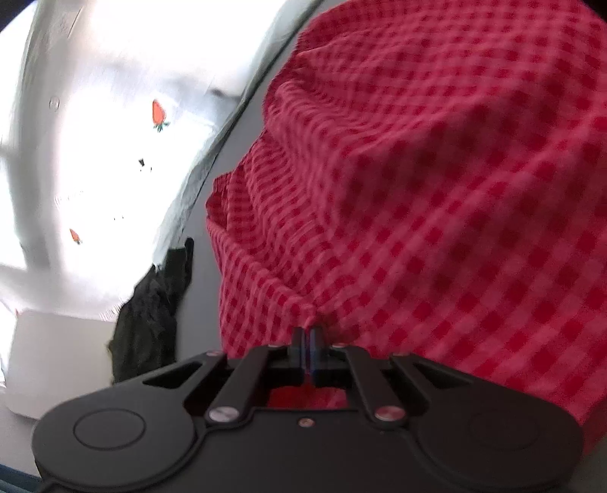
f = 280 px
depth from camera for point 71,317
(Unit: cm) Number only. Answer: 71.7
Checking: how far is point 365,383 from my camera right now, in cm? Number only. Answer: 6.9
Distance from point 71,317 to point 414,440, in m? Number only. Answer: 1.108
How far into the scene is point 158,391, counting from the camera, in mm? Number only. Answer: 59
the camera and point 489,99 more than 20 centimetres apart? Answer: No.
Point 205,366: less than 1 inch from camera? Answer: No.
